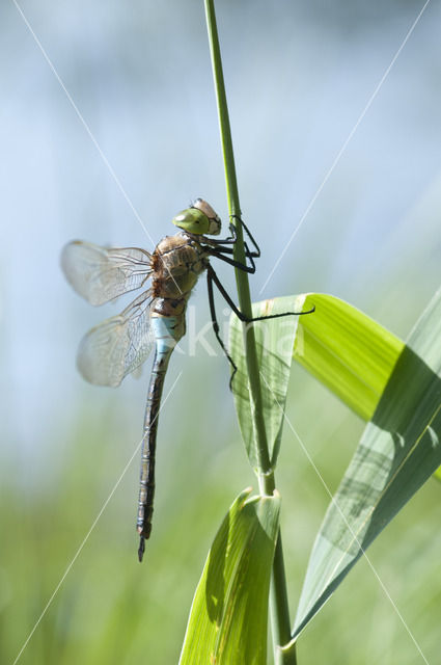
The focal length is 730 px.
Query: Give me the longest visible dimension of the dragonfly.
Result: Around 6.5 cm long.
